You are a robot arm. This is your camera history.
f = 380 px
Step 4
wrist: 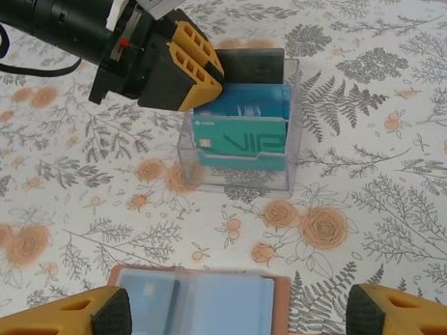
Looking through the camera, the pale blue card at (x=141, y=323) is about 12.1 in away.
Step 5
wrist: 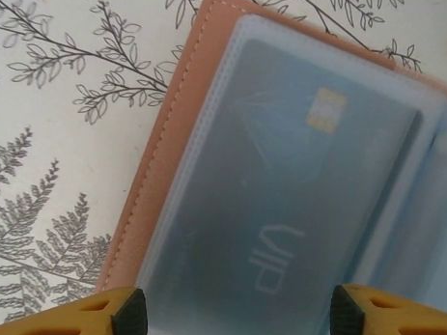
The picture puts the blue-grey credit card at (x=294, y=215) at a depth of 4.3 in.
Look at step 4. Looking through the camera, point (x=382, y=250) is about 11.9 in away.
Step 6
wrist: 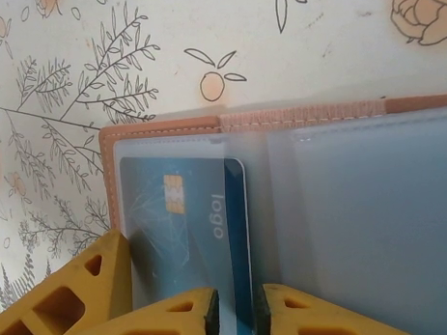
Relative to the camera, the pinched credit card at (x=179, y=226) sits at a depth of 4.3 in.
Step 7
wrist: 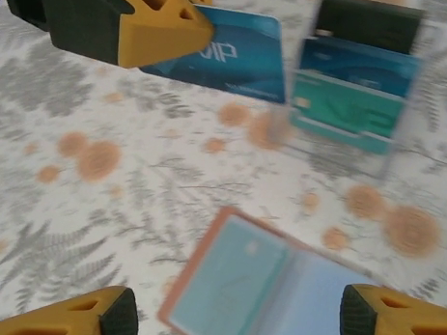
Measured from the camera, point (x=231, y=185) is 13.3 in away.
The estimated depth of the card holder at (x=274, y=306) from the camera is 10.9 in.
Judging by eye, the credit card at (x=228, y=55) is 6.6 in from the camera.
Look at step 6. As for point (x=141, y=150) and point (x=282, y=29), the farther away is point (x=141, y=150).
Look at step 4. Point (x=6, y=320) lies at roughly 2.9 in from the camera.
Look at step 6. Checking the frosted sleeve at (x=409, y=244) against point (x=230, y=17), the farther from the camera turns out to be point (x=230, y=17).
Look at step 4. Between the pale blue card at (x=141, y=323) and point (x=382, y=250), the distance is 8.0 in.
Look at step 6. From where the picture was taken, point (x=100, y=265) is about 4.5 in away.
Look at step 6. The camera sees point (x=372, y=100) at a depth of 3.0 in.
